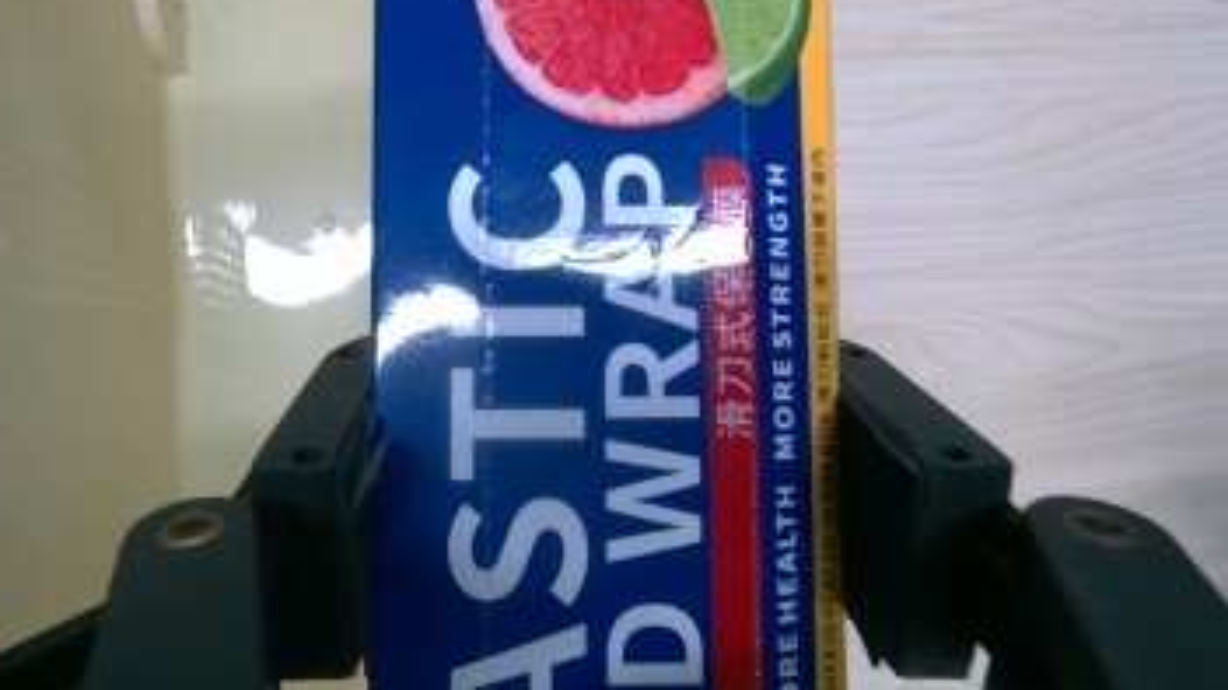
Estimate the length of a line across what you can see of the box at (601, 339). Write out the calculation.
Actual span ≈ 5.3 cm
Edge pixels: (372, 339), (837, 339)
Span in the image = 837 − 372 = 465 px
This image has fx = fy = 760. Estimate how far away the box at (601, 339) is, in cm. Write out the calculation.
Distance from the camera = focal length × actual span / span in the image = 760 × 5.3 / 465 = 8.7 cm
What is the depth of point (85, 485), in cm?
25.7
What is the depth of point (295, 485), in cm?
7.1
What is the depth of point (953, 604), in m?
0.07
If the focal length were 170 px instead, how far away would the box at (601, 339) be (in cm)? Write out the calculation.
Distance from the camera = focal length × actual span / span in the image = 170 × 5.3 / 465 = 1.9 cm
